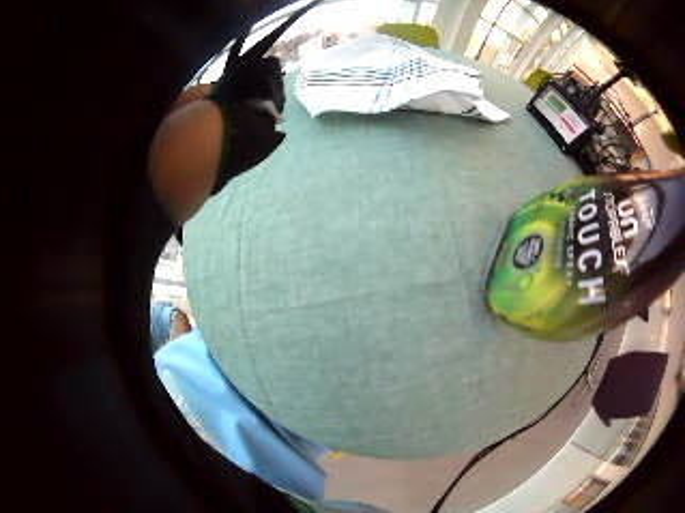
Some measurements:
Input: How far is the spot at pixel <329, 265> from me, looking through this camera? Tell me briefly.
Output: The camera sees the spot at pixel <329, 265> at a depth of 12.6 centimetres.
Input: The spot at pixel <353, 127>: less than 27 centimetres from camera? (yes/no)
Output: Yes.
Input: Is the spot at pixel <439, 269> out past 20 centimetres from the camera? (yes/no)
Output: No.
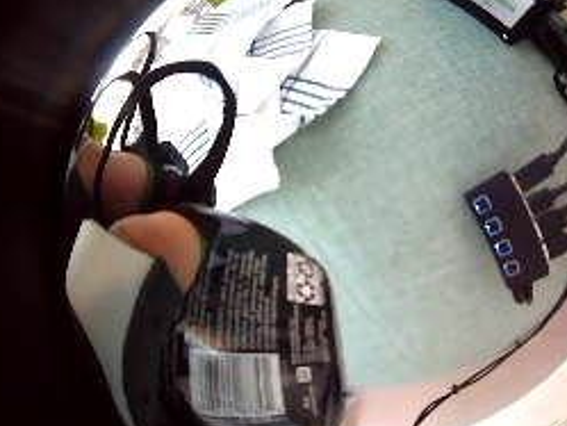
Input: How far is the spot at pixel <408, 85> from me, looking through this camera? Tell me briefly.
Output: The camera sees the spot at pixel <408, 85> at a depth of 10.4 centimetres.
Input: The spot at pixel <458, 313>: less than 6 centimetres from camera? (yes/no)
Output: No.
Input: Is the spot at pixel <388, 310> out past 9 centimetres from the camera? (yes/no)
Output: Yes.
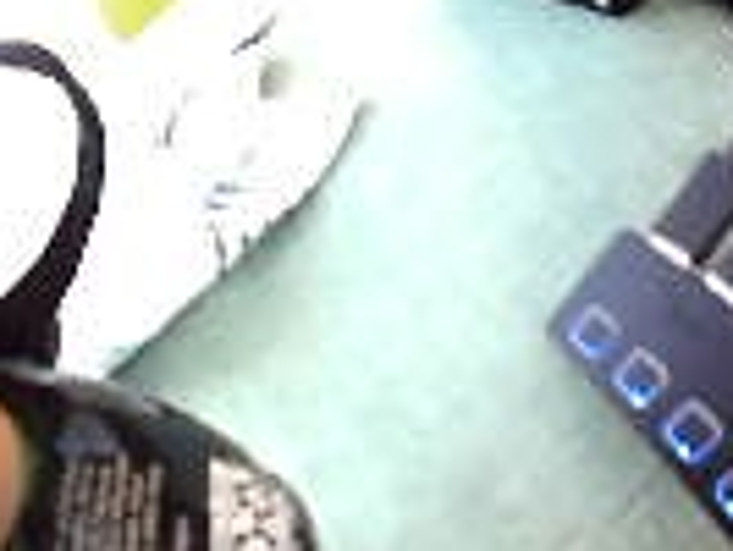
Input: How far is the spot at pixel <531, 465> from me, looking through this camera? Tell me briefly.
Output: The camera sees the spot at pixel <531, 465> at a depth of 12.3 centimetres.
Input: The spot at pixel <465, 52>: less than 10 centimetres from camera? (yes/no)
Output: No.
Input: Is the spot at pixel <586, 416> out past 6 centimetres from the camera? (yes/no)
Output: Yes.
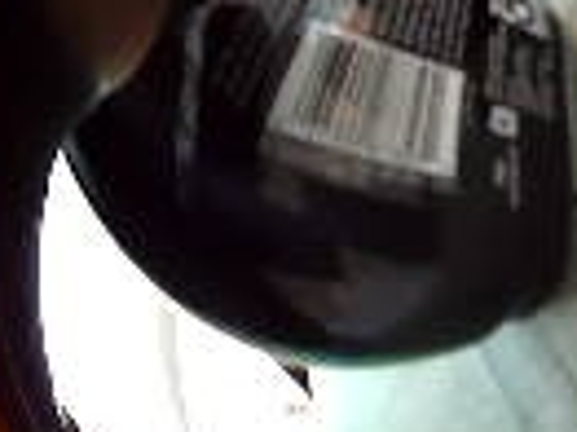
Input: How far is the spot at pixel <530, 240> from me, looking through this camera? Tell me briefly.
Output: The camera sees the spot at pixel <530, 240> at a depth of 6.2 centimetres.
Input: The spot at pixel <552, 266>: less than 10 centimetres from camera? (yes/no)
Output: Yes.
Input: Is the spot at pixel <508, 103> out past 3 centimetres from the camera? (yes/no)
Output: Yes.
